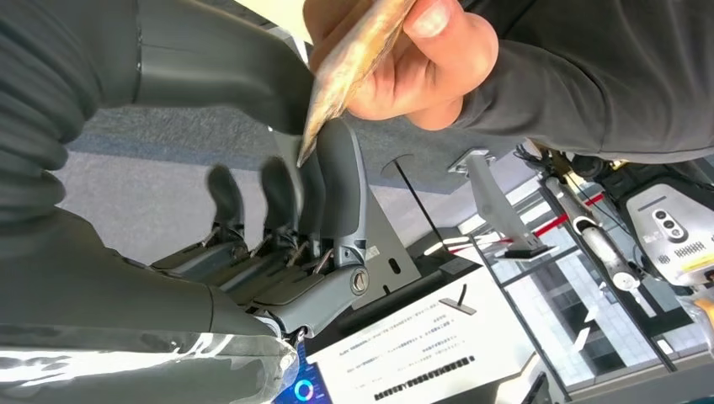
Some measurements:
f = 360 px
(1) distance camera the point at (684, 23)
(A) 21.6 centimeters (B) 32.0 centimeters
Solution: (B) 32.0 centimeters
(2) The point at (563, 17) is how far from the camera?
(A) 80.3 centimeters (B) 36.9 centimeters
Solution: (B) 36.9 centimeters
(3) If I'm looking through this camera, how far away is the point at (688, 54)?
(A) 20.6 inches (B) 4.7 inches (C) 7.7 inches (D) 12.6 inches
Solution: (D) 12.6 inches
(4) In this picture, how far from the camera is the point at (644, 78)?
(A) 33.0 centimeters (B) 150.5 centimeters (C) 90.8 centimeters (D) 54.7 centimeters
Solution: (A) 33.0 centimeters
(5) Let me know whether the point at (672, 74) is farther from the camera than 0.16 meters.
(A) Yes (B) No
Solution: (A) Yes
